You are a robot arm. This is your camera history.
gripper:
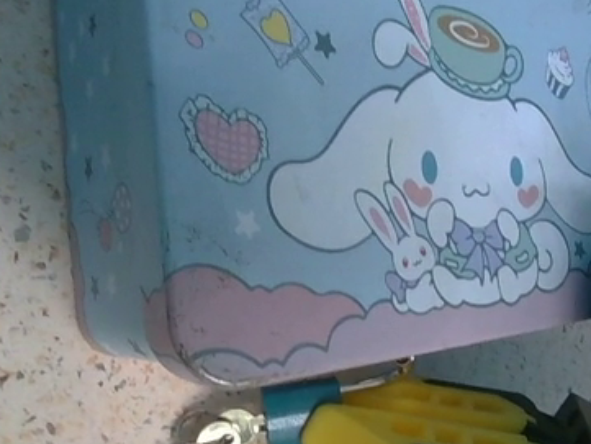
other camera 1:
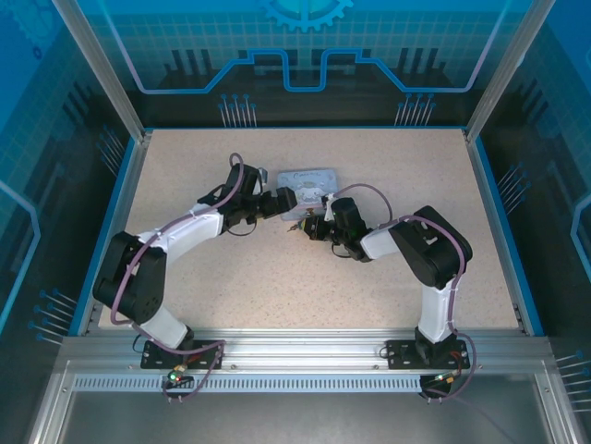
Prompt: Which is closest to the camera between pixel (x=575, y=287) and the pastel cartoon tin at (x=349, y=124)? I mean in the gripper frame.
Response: The pastel cartoon tin at (x=349, y=124)

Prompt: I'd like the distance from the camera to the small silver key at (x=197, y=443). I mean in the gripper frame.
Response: 19.6 centimeters

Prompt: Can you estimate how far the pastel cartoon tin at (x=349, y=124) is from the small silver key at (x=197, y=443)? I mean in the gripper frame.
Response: 11.2 centimeters

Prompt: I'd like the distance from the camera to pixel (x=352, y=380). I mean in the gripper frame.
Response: 20.9 centimeters

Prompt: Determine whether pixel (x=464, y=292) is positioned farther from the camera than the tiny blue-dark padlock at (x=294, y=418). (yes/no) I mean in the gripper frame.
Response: No

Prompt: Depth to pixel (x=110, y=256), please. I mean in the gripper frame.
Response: 15.0 centimeters

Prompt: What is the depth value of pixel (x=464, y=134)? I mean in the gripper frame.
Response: 17.0 centimeters

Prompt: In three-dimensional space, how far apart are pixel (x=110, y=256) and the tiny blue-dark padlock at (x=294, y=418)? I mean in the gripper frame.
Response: 8.2 centimeters

